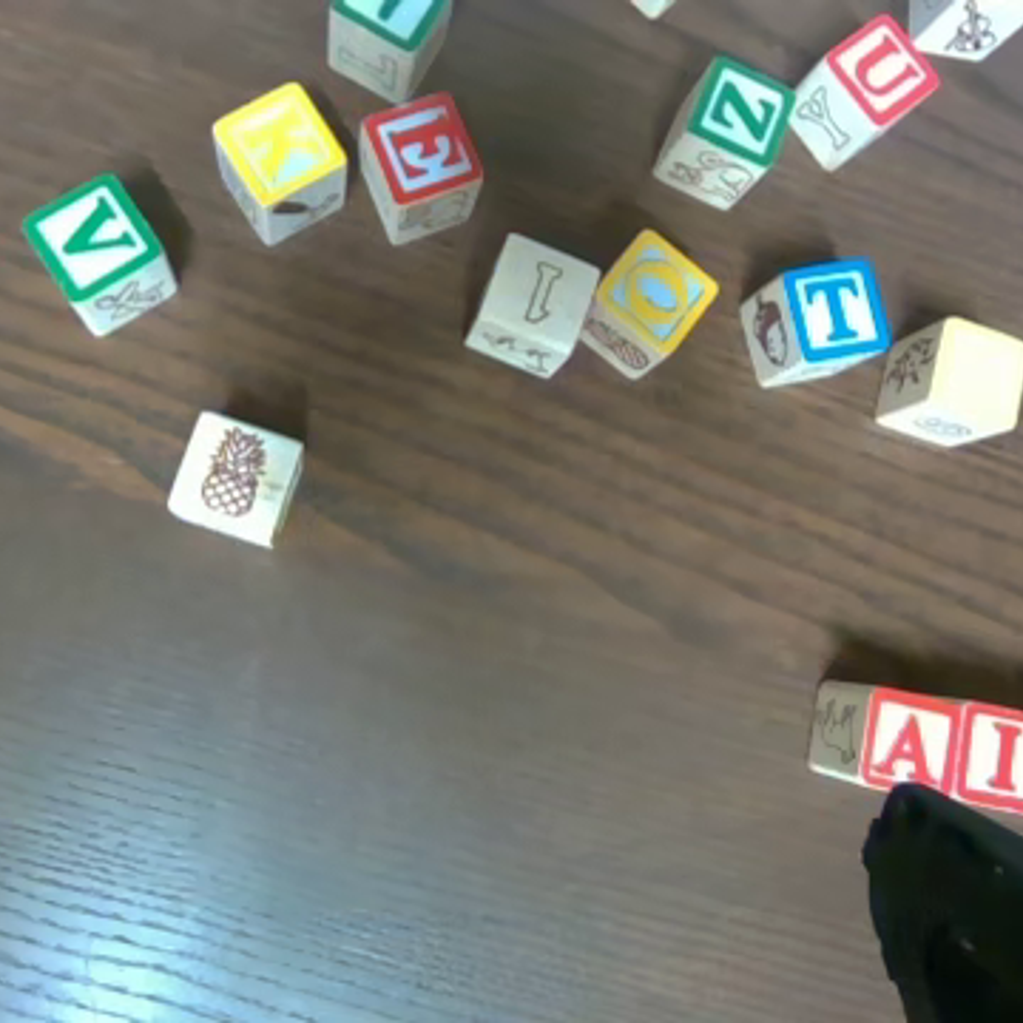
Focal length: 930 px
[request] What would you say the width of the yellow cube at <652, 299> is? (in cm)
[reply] Approx. 3.9 centimeters
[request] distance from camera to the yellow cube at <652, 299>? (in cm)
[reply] Approx. 27.8 centimeters
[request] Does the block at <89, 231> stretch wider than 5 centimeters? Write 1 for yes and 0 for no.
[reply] 0
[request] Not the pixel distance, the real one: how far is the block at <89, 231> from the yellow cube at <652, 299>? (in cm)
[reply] Approx. 16.5 centimeters
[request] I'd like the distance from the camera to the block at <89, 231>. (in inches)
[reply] Approx. 10.2 inches
